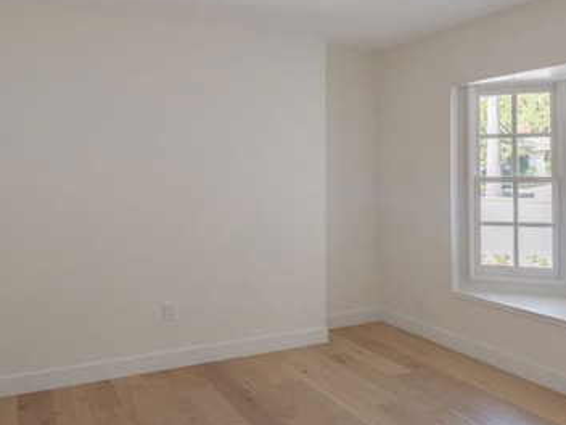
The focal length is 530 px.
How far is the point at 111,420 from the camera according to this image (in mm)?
3000

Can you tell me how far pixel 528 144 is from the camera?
4.15m

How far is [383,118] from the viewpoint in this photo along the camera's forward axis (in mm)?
4883

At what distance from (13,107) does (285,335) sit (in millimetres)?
2589

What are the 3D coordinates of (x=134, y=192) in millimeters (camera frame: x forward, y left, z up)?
(3608, 1037, 144)

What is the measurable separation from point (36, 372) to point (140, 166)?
4.88 feet

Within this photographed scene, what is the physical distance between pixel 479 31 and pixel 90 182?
298 cm

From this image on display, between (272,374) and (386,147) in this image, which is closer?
(272,374)

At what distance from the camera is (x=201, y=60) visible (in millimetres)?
3793

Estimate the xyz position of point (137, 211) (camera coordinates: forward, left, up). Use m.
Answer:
(3.63, 1.02, 0.01)

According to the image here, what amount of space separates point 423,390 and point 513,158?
1.95 metres

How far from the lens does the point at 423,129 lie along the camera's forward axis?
4444mm

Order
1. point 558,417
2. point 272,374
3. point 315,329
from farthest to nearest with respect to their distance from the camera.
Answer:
1. point 315,329
2. point 272,374
3. point 558,417

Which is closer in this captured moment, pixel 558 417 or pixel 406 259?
pixel 558 417

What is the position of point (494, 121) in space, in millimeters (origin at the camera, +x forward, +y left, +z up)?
(4262, -1678, 733)

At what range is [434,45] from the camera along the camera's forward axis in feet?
14.0

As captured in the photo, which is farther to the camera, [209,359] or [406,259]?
[406,259]

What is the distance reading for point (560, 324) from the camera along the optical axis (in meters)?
3.47

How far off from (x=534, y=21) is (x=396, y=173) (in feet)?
5.56

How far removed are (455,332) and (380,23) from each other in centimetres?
245

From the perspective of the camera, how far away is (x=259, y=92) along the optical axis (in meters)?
4.03

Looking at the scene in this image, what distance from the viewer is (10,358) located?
330cm

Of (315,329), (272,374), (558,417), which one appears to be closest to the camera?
(558,417)
